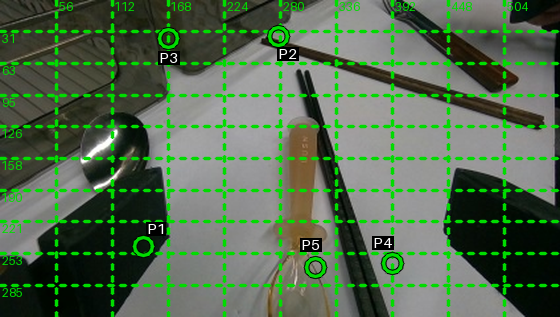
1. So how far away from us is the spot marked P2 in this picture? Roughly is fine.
about 29cm
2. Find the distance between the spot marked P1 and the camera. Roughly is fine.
about 7cm
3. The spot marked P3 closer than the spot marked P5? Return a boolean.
false
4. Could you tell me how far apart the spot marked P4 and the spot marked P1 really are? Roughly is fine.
about 12cm
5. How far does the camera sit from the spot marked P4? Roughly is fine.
about 15cm
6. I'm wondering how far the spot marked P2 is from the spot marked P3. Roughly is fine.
about 11cm
